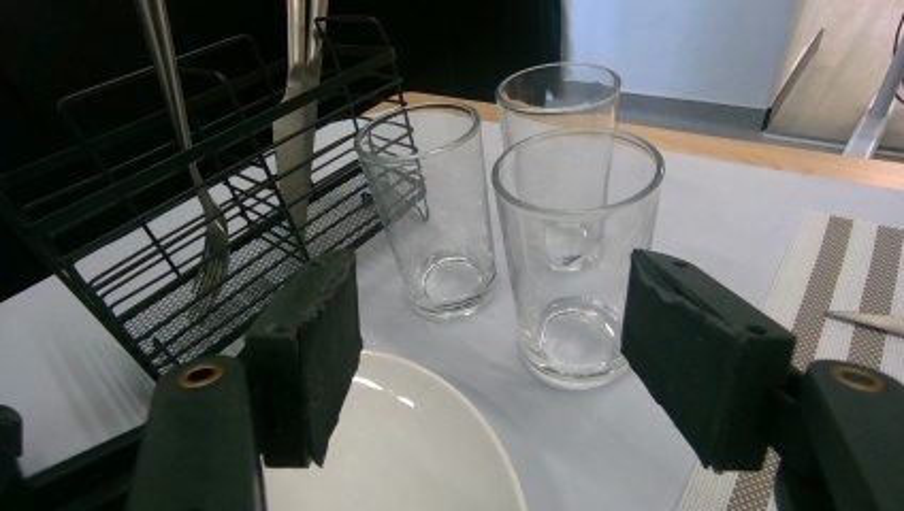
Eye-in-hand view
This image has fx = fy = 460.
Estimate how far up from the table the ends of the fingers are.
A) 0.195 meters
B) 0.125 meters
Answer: B
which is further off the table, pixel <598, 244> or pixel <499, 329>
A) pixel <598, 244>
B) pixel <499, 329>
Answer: A
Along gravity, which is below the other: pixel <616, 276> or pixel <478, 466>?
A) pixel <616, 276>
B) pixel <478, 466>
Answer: B
